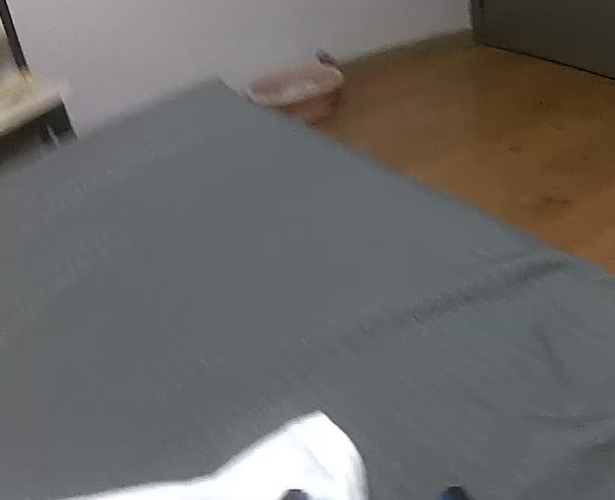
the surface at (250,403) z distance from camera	24 cm
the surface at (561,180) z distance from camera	129 cm
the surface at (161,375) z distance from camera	27 cm
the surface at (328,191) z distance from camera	38 cm
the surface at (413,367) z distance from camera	24 cm
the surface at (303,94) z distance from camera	172 cm
